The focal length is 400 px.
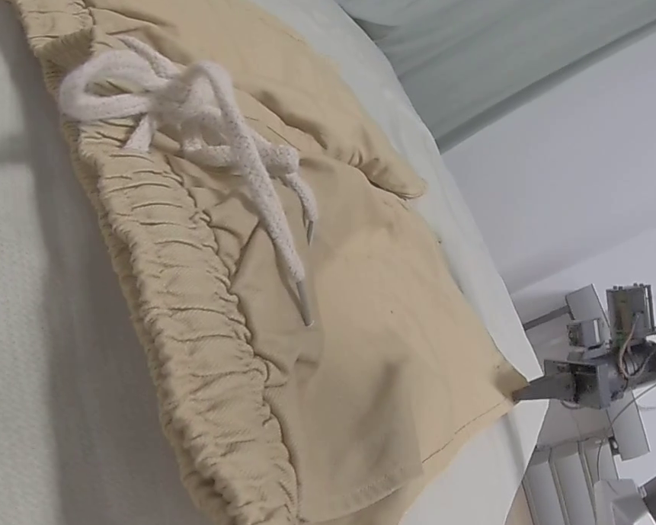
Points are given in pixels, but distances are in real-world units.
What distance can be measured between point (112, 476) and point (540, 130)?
2.42 metres

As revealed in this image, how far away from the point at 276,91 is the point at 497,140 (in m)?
2.21

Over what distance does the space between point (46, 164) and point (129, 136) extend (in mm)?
34

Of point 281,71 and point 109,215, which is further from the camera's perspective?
point 281,71

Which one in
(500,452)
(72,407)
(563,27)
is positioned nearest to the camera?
(72,407)

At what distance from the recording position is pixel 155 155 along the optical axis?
0.12 metres

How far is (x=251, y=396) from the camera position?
91 mm

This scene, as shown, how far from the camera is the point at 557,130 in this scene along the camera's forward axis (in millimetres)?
1988

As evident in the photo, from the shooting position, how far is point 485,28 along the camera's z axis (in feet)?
5.32

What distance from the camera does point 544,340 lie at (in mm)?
2345

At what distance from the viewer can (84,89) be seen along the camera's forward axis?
0.11m

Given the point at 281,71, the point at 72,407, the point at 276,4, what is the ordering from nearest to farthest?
the point at 72,407 → the point at 281,71 → the point at 276,4

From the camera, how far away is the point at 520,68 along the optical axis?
6.180 feet

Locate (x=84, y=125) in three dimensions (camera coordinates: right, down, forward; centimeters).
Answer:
(-7.4, -4.6, 11.0)

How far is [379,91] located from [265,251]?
814 mm

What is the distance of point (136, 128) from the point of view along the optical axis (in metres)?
0.12

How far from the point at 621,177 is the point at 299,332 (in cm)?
235.3

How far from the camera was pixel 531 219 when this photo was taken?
206.0 centimetres

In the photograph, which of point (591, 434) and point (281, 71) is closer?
point (281, 71)

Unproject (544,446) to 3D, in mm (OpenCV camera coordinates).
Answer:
(1475, 1146, 2300)

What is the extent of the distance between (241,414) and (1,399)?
61 millimetres

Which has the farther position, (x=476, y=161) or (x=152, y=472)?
(x=476, y=161)

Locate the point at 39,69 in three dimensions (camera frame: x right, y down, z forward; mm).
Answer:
(-115, -87, 134)
